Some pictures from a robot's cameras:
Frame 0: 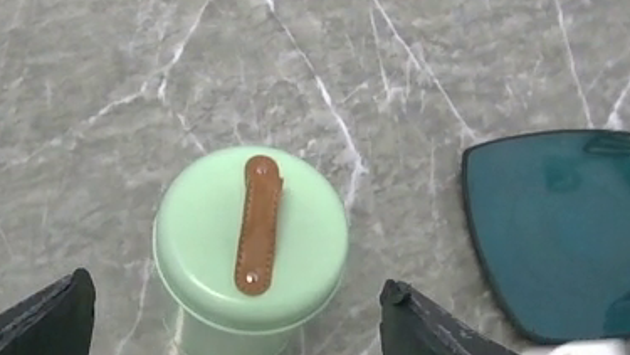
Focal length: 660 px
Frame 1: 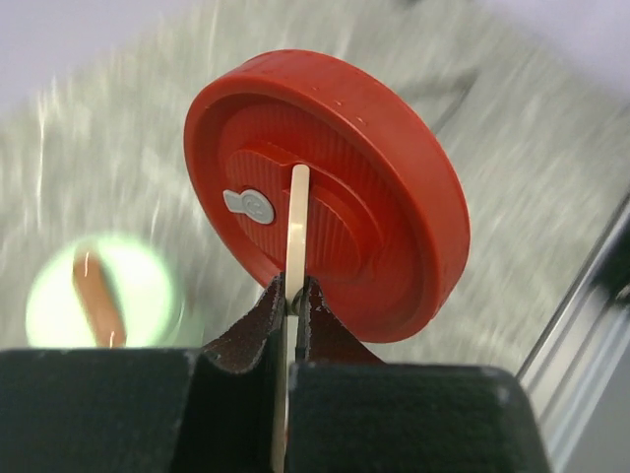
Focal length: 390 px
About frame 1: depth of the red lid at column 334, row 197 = 0.126 m
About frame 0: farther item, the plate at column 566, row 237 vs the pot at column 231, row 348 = the plate
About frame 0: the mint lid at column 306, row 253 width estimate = 0.105 m
